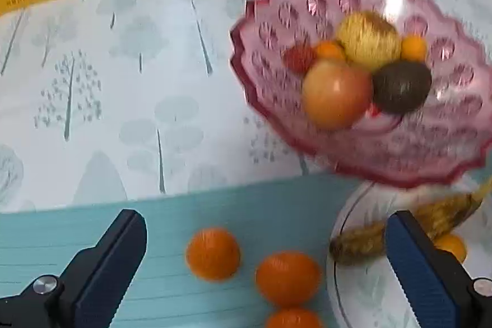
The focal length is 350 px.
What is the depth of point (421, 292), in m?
0.081
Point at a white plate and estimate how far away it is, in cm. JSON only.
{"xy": [376, 321], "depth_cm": 23.3}
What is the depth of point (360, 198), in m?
0.295
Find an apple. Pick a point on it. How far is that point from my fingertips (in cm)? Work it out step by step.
Where the fingertips would meet: at (260, 213), depth ≈ 13.1 cm
Apple: at (336, 91), depth ≈ 28.7 cm
Forward = object depth - fingertip depth = 28.7 - 13.1 = 15.6 cm
Right of the fingertips ≈ 6.4 cm
Down from the fingertips ≈ -6.2 cm
Total distance = √(forward² + right² + down²) = √(15.6² + 6.4² + (-6.2)²) = 18.0 cm
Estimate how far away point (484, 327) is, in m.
0.055
